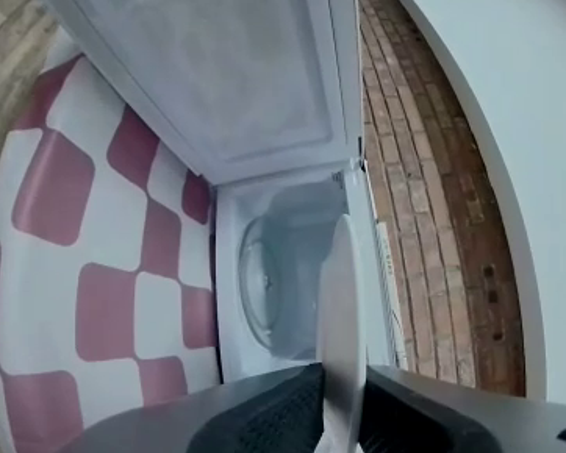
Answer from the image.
Give me the depth of point (527,238). 382 mm
Give me the depth of point (507,52). 541 mm
Give me the depth of point (451,263). 544 mm
Give me the depth of point (487,305). 475 mm
